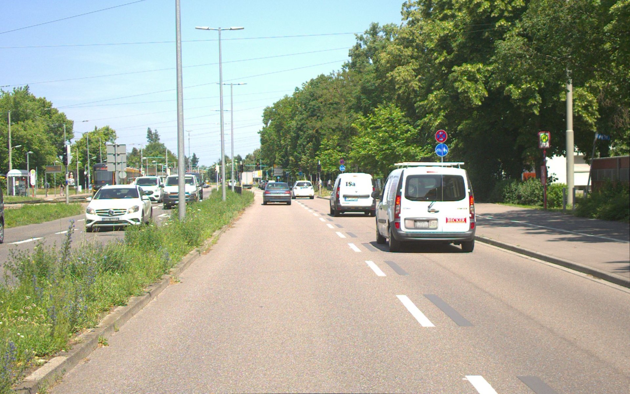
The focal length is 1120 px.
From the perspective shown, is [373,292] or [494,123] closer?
[373,292]

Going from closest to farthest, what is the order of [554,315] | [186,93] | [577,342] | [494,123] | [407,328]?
[577,342] < [407,328] < [554,315] < [186,93] < [494,123]

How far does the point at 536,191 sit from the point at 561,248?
110 feet

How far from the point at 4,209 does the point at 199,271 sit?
11.8 m

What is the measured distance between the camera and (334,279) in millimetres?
16969

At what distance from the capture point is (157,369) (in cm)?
903

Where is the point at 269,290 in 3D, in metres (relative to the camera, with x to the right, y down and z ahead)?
(-0.60, 1.31, 15.29)

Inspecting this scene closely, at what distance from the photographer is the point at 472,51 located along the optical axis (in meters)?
60.2

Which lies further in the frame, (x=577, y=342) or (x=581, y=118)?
(x=581, y=118)

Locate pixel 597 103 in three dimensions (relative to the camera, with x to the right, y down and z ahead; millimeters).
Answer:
(13465, -4209, 53276)

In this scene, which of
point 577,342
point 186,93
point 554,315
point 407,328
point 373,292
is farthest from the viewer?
point 186,93

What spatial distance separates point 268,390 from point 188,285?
7974 millimetres

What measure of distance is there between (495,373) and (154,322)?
4373mm

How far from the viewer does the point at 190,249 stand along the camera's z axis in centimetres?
2059

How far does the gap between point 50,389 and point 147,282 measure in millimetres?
5994

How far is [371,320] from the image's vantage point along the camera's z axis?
39.7 ft

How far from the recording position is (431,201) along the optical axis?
22.1 metres

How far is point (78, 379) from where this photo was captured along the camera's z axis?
28.2 ft

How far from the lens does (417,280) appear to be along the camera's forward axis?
16.7m

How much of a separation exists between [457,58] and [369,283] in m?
45.2

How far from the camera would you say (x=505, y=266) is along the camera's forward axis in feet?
62.7

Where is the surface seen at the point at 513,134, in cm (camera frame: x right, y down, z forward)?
(1119, -326, 6261)

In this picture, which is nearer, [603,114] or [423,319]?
[423,319]
